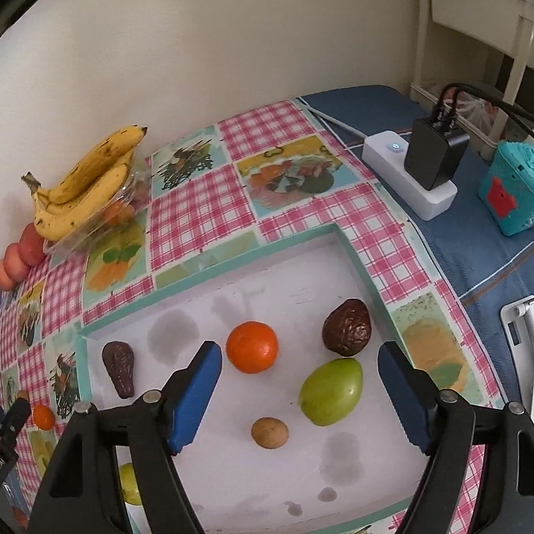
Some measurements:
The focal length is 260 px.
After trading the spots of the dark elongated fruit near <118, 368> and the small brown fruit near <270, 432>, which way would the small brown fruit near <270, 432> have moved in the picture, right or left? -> left
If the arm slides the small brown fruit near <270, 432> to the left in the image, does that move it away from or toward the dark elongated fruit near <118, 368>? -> toward
